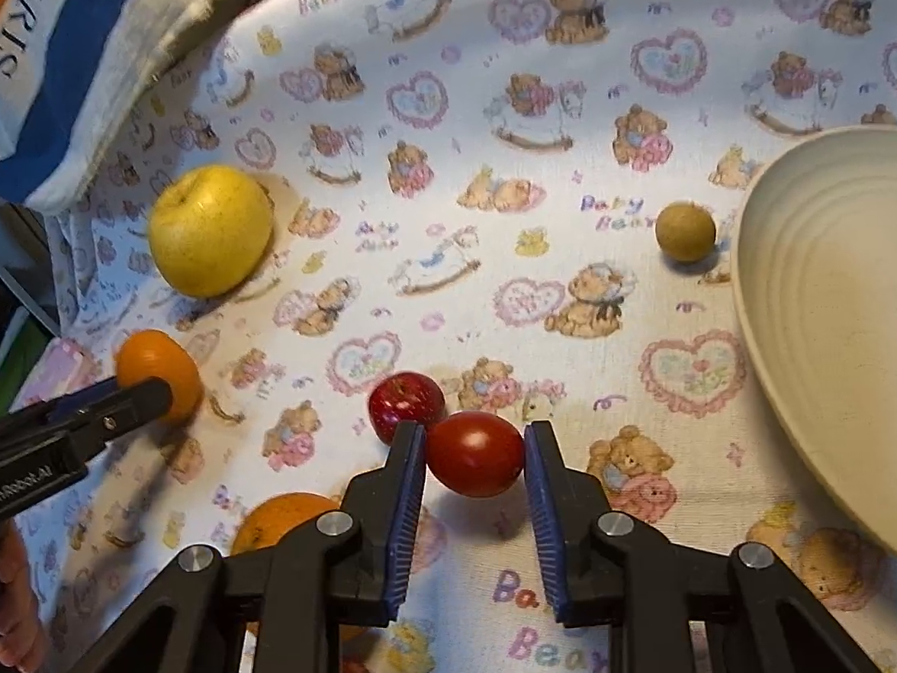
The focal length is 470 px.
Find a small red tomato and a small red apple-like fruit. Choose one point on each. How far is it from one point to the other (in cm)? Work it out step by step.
Small red tomato: at (475, 453), depth ≈ 11.3 cm
Small red apple-like fruit: at (405, 399), depth ≈ 15.0 cm
Gap in the image plane ≈ 2.4 cm
Depth gap = 15.0 − 11.3 = 3.7 cm
Total distance = √(gap in the image plane² + depth gap²) = √(2.4² + 3.7²) = 4.4 cm
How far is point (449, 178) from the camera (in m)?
0.257
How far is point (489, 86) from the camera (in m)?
0.217
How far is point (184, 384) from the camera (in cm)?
19.9
